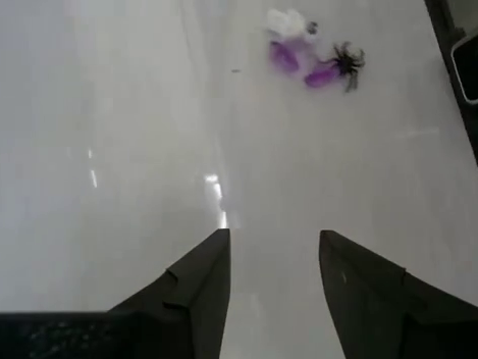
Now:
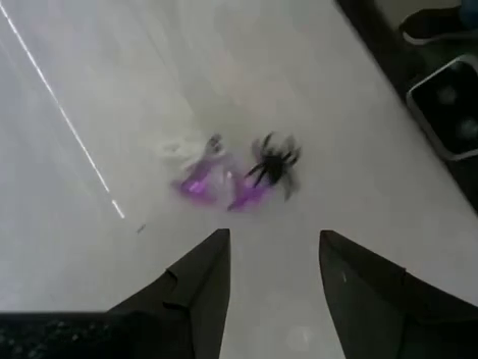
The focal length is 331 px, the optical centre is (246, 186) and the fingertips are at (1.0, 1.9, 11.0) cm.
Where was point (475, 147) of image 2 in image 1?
out of view
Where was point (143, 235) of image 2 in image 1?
[236, 78]
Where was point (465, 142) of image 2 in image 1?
out of view
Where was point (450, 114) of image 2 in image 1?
out of view
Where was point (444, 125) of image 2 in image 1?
[471, 76]
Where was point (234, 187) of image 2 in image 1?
[313, 65]
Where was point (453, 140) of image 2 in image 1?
[475, 87]
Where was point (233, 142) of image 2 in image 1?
[324, 32]
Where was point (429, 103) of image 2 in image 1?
[465, 57]
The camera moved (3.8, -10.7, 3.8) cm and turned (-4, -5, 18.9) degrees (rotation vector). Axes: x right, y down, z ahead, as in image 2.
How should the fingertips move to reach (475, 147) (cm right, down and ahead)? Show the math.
In image 1: out of view, so can't triangulate
Depth by eye ≈ 15.1 cm
Right of the camera ≈ 10.6 cm
Down from the camera ≈ -1.8 cm
Offset = (right, down, depth) − fingertips = (10.6, -1.8, 15.1) − (1.0, 1.9, 11.0) = (9.6, -3.7, 4.1) cm
Between the fingers? no
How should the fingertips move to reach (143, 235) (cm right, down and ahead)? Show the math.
In image 1: (236, 78)
Lens distortion: small
Corrected for the turn = (236, 78) rotated by (4, 5, -18.9) degrees = (225, 57)
Disparity in y = 57 − 235 = -178 px
Pixels from centre = 57 − 186 = -129 px
Depth = (focal length × move down − pixels from centre × move ahead) / disparity = (331 × (-10.7) − (-129) × 3.8) / (-178) = (-3541.7 − (-490.2)) / (-178) = -3051.5 / (-178) = 17.1 cm
Right of the camera = (x − centre x) × depth / focal length = (143 − 246) × 17.1 / 331 = -5.3 cm
Down from the camera = (y − centre y) × depth / focal length = (235 − 186) × 17.1 / 331 = 2.5 cm
Offset = (right, down, depth) − fingertips = (-5.3, 2.5, 17.1) − (1.0, 1.9, 11.0) = (-6.3, 0.6, 6.1) cm
Between the fingers? no
